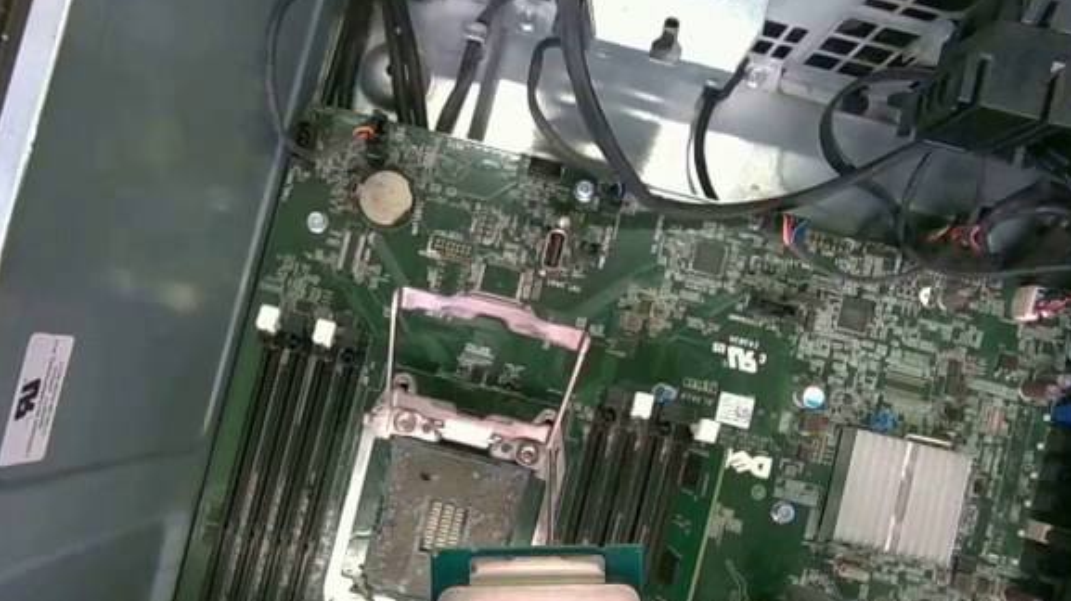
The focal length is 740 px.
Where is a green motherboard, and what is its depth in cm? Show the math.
Position in the image: (743, 379)
Opposite edges: (227, 399), (1005, 590)
Apparent span = √((1005 - 227)² + (590 - 399)²) = 801 px
True span ≈ 29.8 cm
Depth = focal length × true span / apparent span = 740 × 29.8 / 801 = 27.5 cm
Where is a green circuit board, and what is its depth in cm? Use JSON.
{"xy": [706, 319], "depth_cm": 27.5}
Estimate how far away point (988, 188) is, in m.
0.270
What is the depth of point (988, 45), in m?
0.203
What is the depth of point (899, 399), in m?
0.274
